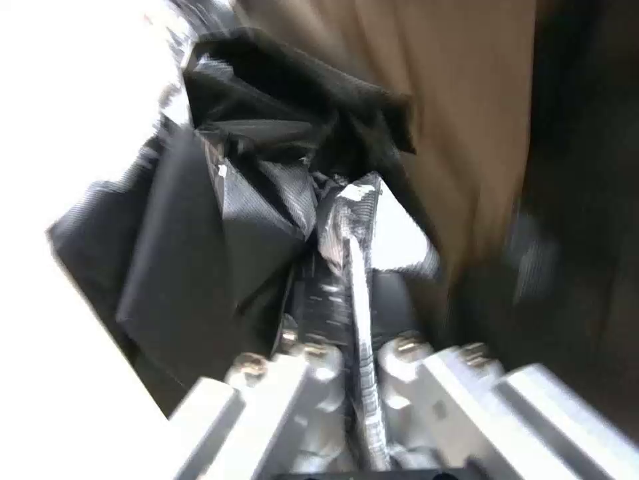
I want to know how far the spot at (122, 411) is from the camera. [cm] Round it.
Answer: ~25 cm.
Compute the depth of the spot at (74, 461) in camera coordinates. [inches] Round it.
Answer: ~10 in.
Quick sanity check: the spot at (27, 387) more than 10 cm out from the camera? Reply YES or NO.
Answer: YES.
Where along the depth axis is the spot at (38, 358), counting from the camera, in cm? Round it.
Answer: ~24 cm.
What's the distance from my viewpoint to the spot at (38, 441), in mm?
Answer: ~236 mm.
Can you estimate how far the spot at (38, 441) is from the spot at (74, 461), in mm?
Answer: ~26 mm.
